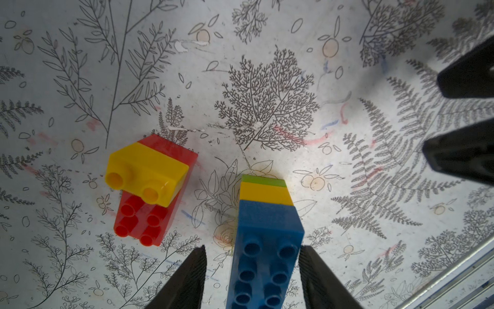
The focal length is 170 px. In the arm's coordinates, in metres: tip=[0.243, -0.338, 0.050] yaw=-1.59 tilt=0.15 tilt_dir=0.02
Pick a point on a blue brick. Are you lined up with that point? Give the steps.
Blue brick: at (267, 240)
Spot straight below the gripper: (250, 254)
Gap right in the picture ≈ 0.008 m
Gap up in the picture ≈ 0.018 m
Picture right, in the arm's axes = (cos(yaw), sin(yaw)) = (cos(-1.59), sin(-1.59)) = (-0.019, -1.000)
Picture up, in the arm's axes = (-sin(yaw), cos(yaw)) = (1.000, -0.019)
Move = gap right * picture right + gap up * picture up = 0.008 * (-0.019, -1.000) + 0.018 * (1.000, -0.019) = (0.018, -0.008) m
Target = tip + move = (0.243, -0.338) + (0.018, -0.008) = (0.261, -0.346) m
Distance to move = sqrt(0.018^2 + (-0.008)^2) = 0.01970 m
Lined up (within 0.02 m)? 0.01970 < 0.02, so yes
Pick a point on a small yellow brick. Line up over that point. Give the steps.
Small yellow brick: at (264, 194)
Spot straight below the gripper: (250, 254)
Gap right in the picture ≈ 0.009 m
Gap up in the picture ≈ 0.024 m
Picture right, in the arm's axes = (cos(yaw), sin(yaw)) = (cos(-1.59), sin(-1.59)) = (-0.019, -1.000)
Picture up, in the arm's axes = (-sin(yaw), cos(yaw)) = (1.000, -0.019)
Move = gap right * picture right + gap up * picture up = 0.009 * (-0.019, -1.000) + 0.024 * (1.000, -0.019) = (0.024, -0.009) m
Target = tip + move = (0.243, -0.338) + (0.024, -0.009) = (0.267, -0.347) m
Distance to move = sqrt(0.024^2 + (-0.009)^2) = 0.026 m
Lined up already (within 0.02 m)? 0.026 >= 0.02, so no
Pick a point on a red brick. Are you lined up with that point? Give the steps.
Red brick: at (144, 222)
Spot straight below the gripper: (250, 254)
Gap right in the picture ≈ -0.068 m
Gap up in the picture ≈ 0.005 m
Picture right, in the arm's axes = (cos(yaw), sin(yaw)) = (cos(-1.59), sin(-1.59)) = (-0.019, -1.000)
Picture up, in the arm's axes = (-sin(yaw), cos(yaw)) = (1.000, -0.019)
Move = gap right * picture right + gap up * picture up = -0.068 * (-0.019, -1.000) + 0.005 * (1.000, -0.019) = (0.006, 0.068) m
Target = tip + move = (0.243, -0.338) + (0.006, 0.068) = (0.249, -0.270) m
Distance to move = sqrt(0.006^2 + 0.068^2) = 0.068 m
Lined up (within 0.02 m)? 0.068 >= 0.02, so no
